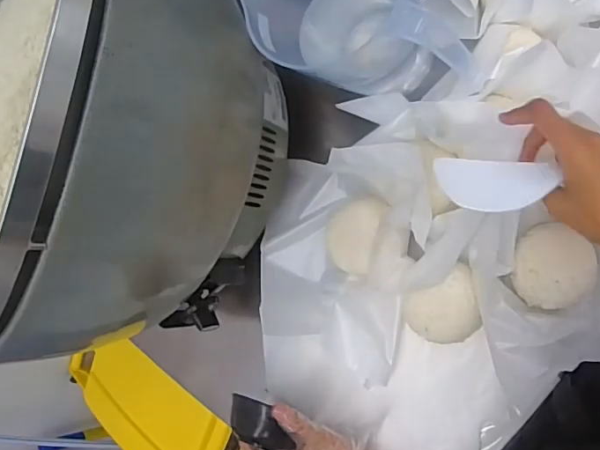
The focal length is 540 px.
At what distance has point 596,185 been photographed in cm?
35.0

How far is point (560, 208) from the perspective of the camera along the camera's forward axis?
387 millimetres

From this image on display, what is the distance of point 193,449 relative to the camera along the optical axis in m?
1.020

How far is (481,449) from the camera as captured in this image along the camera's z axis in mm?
519

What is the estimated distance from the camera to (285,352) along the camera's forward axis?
24.87 inches

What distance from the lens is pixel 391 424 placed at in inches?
22.22

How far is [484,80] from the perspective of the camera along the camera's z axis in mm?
480

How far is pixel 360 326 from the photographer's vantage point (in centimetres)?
54.9
